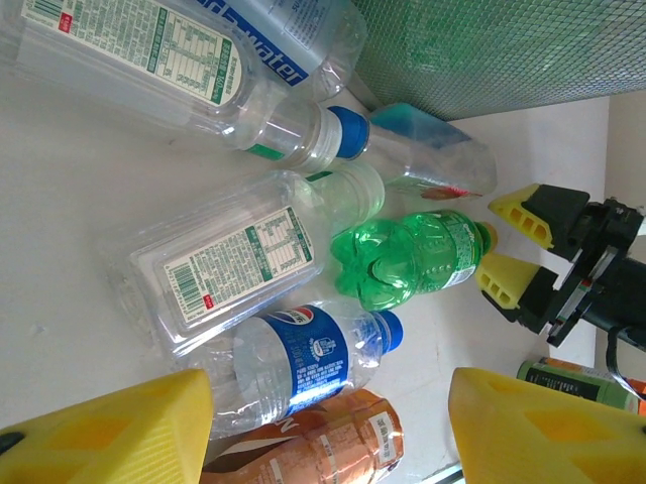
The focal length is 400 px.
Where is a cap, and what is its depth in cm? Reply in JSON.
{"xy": [355, 128], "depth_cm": 24.1}
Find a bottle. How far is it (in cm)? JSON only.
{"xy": [425, 251], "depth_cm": 26.5}
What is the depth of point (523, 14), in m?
0.182
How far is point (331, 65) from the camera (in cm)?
21.4
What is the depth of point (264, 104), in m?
0.191
